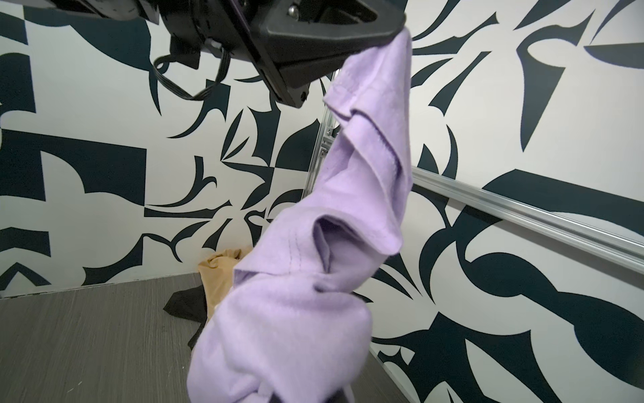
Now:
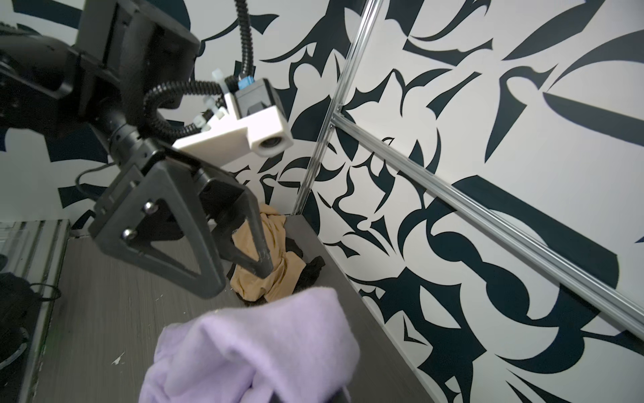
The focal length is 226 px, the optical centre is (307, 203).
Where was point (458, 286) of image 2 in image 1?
[526, 335]
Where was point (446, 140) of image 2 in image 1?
[463, 136]
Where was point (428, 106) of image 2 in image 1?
[430, 104]
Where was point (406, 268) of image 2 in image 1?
[439, 314]
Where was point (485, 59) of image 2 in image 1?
[492, 35]
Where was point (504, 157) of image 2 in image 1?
[551, 137]
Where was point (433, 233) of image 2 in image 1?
[469, 258]
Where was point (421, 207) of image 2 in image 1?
[444, 225]
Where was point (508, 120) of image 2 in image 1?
[543, 91]
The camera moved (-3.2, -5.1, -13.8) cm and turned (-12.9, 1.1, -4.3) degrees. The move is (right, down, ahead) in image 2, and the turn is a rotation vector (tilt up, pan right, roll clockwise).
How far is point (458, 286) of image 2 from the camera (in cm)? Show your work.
Match in image 1: (526, 335)
Lens distortion: small, but non-square pixels can throw off triangulation
Depth ≈ 53.9 cm
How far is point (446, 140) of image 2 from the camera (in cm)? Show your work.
Match in image 1: (463, 136)
Lens distortion: small
Corrected for the turn = (463, 136) rotated by (12.9, -1.1, 4.3) degrees = (478, 90)
Shift in y = 90 - 140 = -50 px
Pixels from centre = 90 - 203 = -113 px
Depth = (focal length × move down - pixels from centre × move ahead) / shift = (226 × (-5.1) - (-113) × (-13.8)) / (-50) = (-1152.6 - 1559.4) / (-50) = -2712 / (-50) = 54.2 cm
